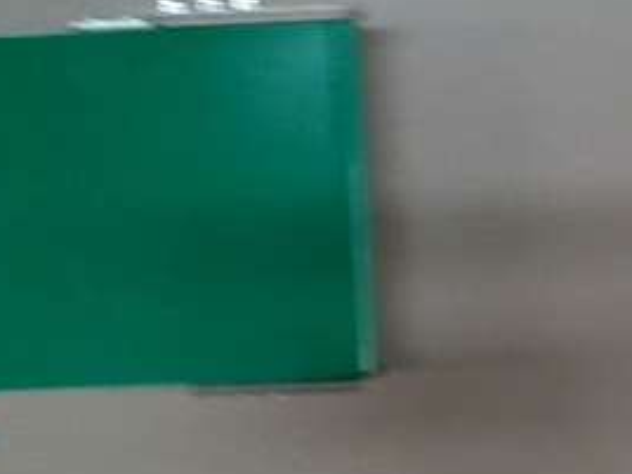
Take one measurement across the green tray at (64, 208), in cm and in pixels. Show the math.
True span ~ 14.5 cm
Edges: (7, 40), (24, 388)
Span in the image = sqrt((24 - 7)**2 + (388 - 40)**2) = 348 px
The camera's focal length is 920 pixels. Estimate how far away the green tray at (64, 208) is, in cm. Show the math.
Depth = focal length * true span / span in the image = 920 * 14.5 / 348 = 38.3 cm
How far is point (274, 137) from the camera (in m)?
0.367
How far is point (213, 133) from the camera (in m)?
0.365
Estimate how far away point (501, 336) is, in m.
0.455
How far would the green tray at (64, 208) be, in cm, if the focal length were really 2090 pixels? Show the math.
Depth = focal length * true span / span in the image = 2090 * 14.5 / 348 = 87.1 cm
